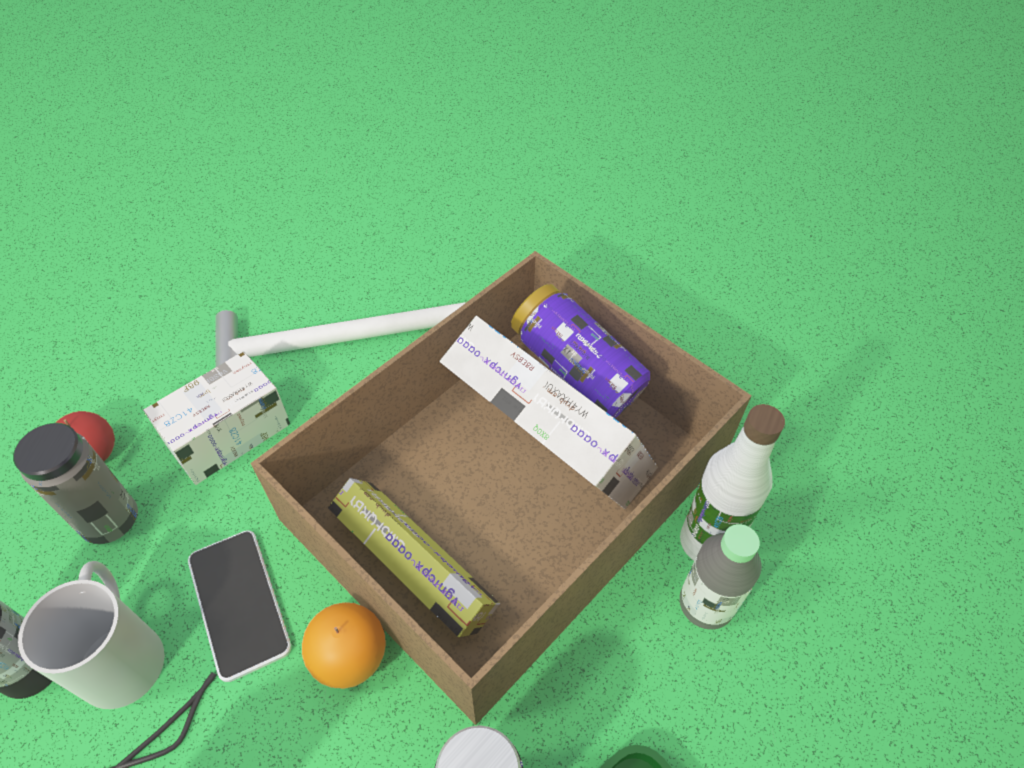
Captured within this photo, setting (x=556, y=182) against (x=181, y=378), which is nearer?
(x=181, y=378)

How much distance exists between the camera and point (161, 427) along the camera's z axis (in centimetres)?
82.8

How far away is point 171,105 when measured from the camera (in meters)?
1.286

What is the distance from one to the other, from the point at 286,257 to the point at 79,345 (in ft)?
0.921

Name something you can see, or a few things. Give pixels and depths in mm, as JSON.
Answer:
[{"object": "jar", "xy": [579, 350], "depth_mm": 805}, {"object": "phone", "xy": [238, 606], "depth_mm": 781}]

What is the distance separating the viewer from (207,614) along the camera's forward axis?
0.776m

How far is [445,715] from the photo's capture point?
72.9 centimetres

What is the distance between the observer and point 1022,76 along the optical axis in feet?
4.434

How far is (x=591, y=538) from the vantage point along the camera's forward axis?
0.833 m

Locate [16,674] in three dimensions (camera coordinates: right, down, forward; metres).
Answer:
(-0.441, 0.258, 0.700)

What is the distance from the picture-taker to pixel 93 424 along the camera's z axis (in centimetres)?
85.3

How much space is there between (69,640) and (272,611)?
0.180 m

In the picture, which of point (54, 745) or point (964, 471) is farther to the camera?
point (964, 471)

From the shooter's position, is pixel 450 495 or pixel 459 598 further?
pixel 450 495

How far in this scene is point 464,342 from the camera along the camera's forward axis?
78.9cm

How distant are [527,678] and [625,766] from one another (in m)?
0.116

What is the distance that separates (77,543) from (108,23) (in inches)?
41.71

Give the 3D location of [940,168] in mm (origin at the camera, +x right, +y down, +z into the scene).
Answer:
(656, -330, 1204)
